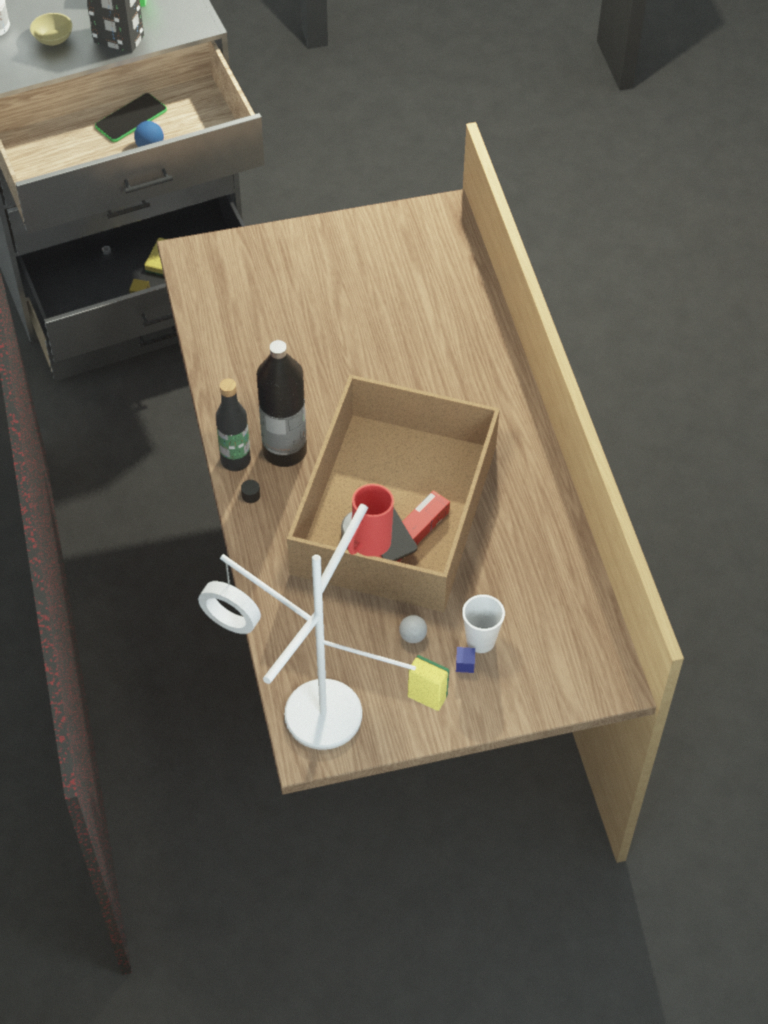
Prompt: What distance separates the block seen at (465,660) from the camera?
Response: roughly 319 cm

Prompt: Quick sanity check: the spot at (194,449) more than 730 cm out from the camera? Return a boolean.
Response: false

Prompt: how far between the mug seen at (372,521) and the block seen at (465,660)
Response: roughly 43 cm

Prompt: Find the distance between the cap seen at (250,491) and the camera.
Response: roughly 341 cm

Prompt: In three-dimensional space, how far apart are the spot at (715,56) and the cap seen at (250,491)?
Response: roughly 247 cm

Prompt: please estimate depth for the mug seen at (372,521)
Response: roughly 289 cm

